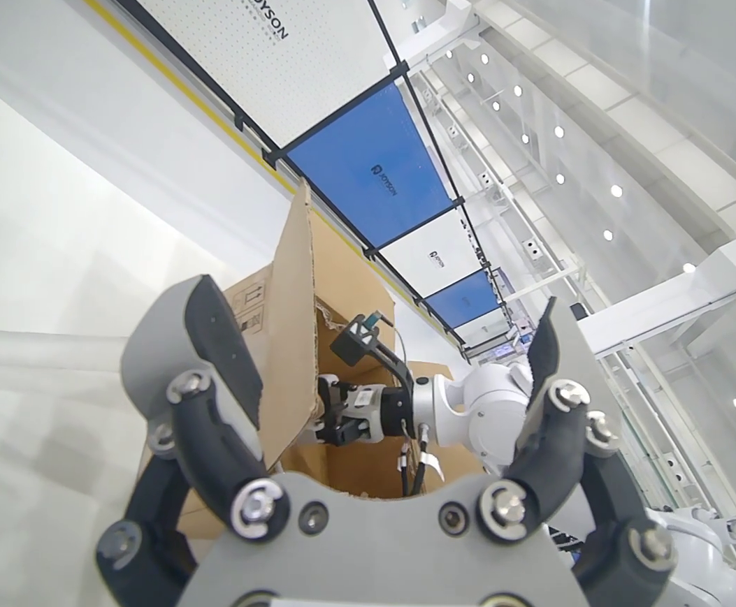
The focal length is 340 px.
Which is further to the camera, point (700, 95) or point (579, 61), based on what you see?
point (579, 61)

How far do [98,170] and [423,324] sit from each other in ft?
12.112

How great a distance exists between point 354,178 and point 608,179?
726.4 cm

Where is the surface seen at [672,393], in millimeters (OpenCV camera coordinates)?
(6784, 2054, 6924)

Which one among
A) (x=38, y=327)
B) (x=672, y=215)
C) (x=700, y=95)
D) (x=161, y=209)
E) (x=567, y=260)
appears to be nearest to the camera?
(x=38, y=327)

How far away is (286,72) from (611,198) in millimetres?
7911

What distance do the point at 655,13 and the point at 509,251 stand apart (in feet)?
17.074

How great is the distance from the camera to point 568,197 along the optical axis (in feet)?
25.957

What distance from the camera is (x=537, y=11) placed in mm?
6862

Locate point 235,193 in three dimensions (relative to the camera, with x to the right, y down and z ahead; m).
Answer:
(-0.745, -0.615, 1.859)

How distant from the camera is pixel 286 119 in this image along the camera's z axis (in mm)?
2185

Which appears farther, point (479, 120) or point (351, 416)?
point (479, 120)

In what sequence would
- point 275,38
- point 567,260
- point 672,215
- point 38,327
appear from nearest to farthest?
point 38,327 < point 275,38 < point 672,215 < point 567,260

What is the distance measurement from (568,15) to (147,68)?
8762 millimetres

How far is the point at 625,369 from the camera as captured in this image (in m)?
7.376

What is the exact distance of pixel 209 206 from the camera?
5.299ft

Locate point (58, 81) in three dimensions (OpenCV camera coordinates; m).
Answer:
(-1.117, -0.792, 1.119)

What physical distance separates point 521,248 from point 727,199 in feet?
12.715

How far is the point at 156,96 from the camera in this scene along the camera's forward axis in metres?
1.580

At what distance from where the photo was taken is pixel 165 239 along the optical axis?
47.1cm

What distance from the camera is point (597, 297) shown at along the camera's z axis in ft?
24.147

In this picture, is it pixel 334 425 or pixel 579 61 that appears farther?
pixel 579 61

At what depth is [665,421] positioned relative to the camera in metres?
7.013
